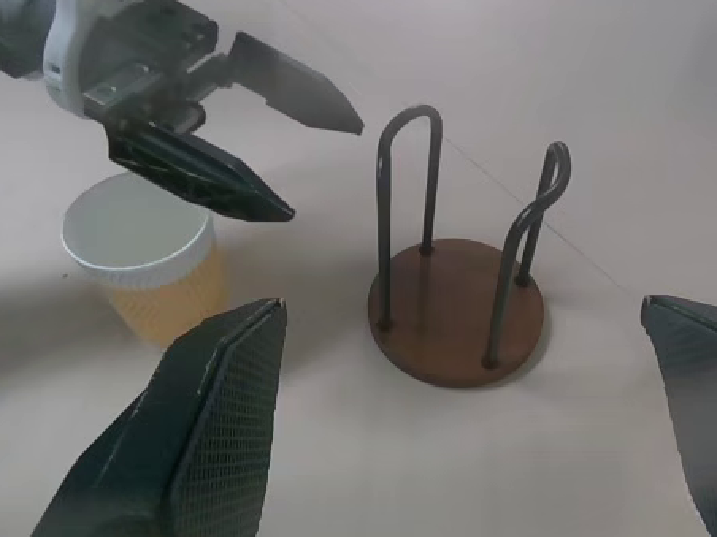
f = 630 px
Looking through the camera, the spot at pixel (91, 328) is about 37.6 cm away.
A straight line from the spot at pixel (411, 426) to the spot at pixel (91, 328) would be 19.5 cm long.
Measured from the camera, the spot at pixel (665, 303) is 9.5 cm away.
From the lens, the spot at pixel (448, 287) is about 37.6 cm away.
In the real scene, the spot at pixel (665, 303) and the spot at pixel (356, 428) are separated by 25.0 cm, point to point.
The nearer to the camera, of the spot at pixel (356, 428) and the spot at pixel (226, 350), is the spot at pixel (226, 350).
